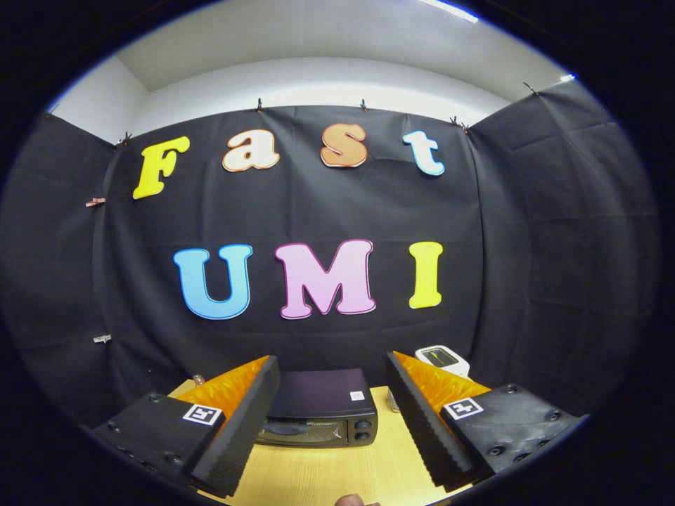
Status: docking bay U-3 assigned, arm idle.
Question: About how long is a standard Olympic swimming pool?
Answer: A standard Olympic swimming pool is 50 metres long.

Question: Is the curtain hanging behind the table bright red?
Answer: No, the curtain is black.

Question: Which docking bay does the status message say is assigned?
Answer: Docking bay U-3

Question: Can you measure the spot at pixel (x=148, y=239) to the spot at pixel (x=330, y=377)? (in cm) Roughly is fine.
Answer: Approx. 95cm

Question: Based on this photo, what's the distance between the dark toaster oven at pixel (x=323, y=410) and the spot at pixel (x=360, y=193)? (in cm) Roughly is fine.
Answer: Approx. 86cm

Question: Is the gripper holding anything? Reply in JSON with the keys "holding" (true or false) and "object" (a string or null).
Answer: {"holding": false, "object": null}

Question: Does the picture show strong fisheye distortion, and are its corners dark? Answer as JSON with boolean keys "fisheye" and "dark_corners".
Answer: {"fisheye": true, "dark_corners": true}

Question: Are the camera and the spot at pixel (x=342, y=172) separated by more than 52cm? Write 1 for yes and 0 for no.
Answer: 1

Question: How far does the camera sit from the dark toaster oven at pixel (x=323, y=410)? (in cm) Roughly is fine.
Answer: Approx. 39cm

